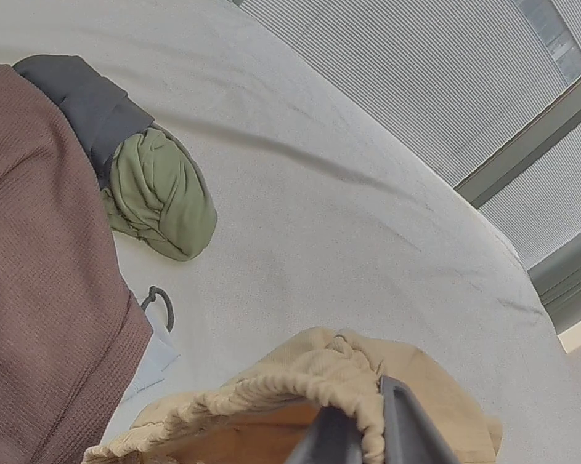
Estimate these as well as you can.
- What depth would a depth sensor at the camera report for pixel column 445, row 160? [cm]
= 134.2
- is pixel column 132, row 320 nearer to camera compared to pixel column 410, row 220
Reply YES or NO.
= YES
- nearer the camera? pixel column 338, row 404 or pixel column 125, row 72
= pixel column 338, row 404
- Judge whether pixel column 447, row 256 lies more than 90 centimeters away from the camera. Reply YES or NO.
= NO
